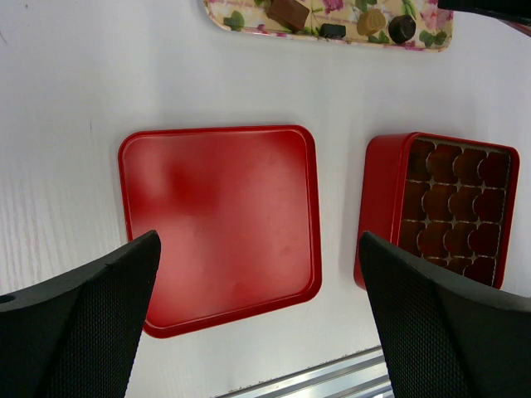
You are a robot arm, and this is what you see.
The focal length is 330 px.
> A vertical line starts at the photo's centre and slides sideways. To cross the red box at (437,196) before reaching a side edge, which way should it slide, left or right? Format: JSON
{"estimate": "right"}
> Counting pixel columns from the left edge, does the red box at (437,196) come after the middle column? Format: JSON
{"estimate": "yes"}
